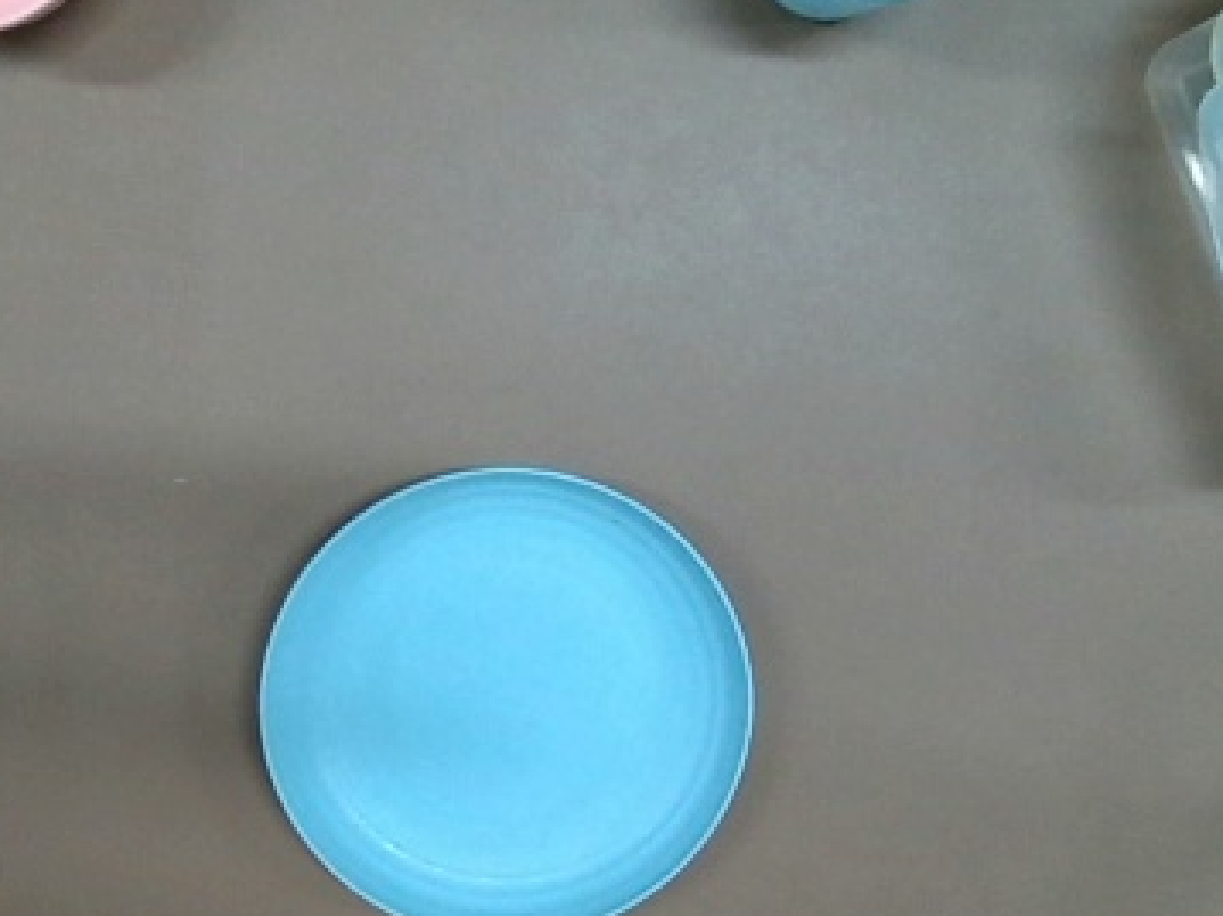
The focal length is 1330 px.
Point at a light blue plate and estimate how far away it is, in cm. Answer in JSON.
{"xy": [503, 702], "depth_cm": 55.3}
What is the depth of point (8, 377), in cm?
53.4
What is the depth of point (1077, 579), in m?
0.55
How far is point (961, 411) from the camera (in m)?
0.53
